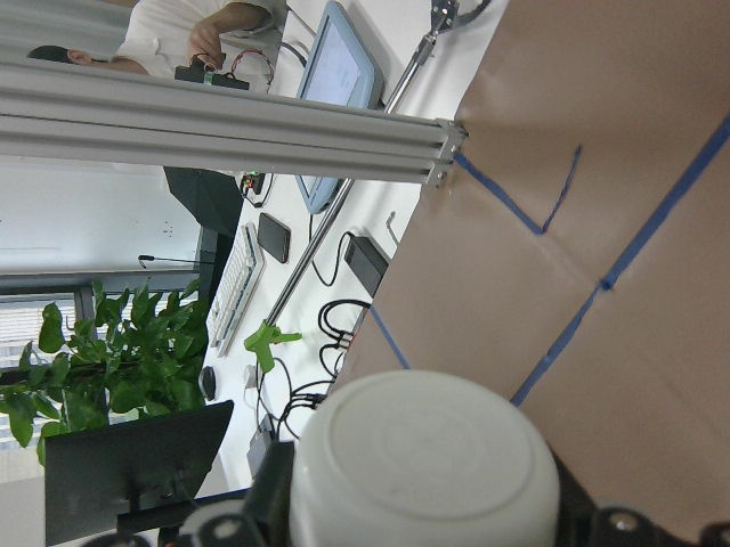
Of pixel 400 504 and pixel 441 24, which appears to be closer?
pixel 400 504

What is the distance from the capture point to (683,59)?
362 millimetres

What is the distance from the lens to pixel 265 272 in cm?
122.8

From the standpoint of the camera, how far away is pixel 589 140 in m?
0.426

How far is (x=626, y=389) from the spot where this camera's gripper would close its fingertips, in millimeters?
311

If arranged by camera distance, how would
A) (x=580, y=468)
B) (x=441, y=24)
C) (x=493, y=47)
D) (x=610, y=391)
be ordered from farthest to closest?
(x=441, y=24) → (x=493, y=47) → (x=580, y=468) → (x=610, y=391)

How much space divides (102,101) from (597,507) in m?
0.389

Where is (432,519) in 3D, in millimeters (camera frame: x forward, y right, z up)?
(95, 12, -44)

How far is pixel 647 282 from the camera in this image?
0.390 meters

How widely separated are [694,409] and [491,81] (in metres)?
0.333

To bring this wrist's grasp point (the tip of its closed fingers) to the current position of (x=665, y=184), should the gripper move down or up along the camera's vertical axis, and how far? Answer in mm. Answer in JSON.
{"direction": "up", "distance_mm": 121}

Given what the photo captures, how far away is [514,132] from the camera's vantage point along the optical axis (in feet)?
1.603

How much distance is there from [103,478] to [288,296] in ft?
1.610

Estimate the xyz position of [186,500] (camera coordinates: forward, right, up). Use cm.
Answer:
(111.1, -37.9, -47.7)

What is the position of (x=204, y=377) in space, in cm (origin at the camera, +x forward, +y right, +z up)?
(159.6, -48.9, -31.4)

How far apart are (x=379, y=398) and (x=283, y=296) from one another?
0.829m

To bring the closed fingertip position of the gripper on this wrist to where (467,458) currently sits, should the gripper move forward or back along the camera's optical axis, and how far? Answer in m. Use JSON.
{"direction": "back", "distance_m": 0.055}

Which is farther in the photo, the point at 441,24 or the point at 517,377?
the point at 441,24

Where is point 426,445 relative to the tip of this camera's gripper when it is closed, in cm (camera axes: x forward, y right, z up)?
(-5.2, 0.0, 2.3)

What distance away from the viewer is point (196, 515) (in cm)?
11.0

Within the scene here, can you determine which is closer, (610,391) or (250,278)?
(610,391)

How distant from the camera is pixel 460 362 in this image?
565 millimetres

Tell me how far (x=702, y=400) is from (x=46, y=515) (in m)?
1.128

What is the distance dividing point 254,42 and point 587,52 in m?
1.101

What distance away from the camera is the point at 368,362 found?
0.717 metres

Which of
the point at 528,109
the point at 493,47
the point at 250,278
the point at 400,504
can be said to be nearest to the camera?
the point at 400,504

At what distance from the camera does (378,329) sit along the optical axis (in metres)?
0.696
